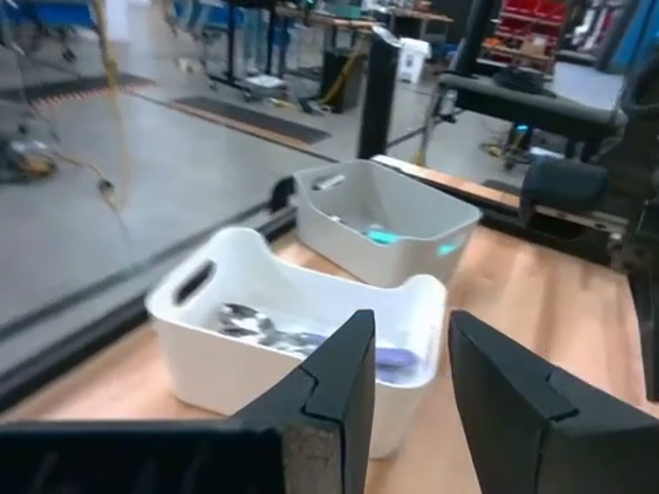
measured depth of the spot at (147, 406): 325mm.
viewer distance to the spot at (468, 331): 89mm.
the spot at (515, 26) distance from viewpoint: 4358mm.
